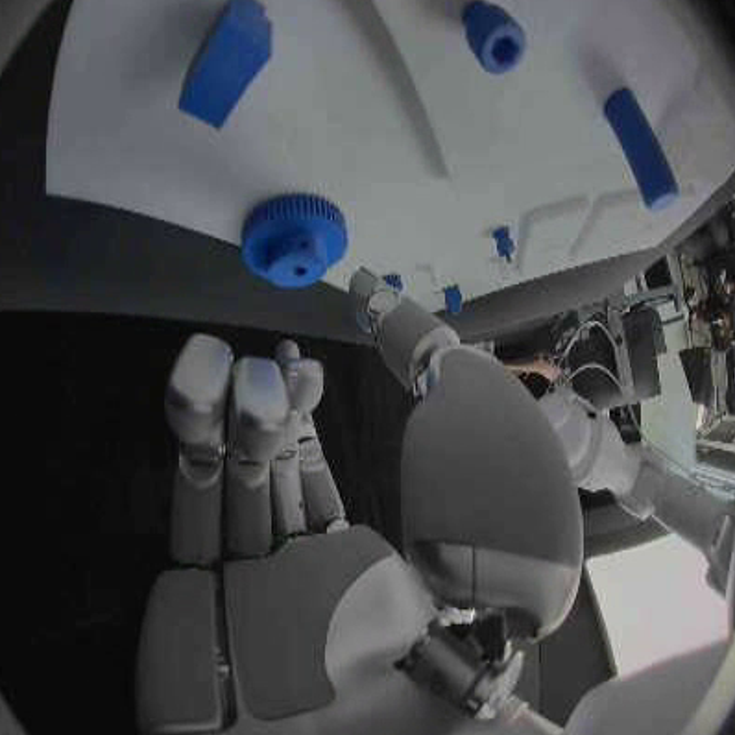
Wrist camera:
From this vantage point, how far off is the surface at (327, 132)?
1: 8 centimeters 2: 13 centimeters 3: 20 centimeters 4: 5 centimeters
1
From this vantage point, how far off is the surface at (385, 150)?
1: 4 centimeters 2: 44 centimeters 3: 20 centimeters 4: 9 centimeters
4
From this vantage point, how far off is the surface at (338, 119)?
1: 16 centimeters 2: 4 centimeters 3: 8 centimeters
3
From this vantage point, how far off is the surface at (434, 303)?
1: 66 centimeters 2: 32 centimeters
2
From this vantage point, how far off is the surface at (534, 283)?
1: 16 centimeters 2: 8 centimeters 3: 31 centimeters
3
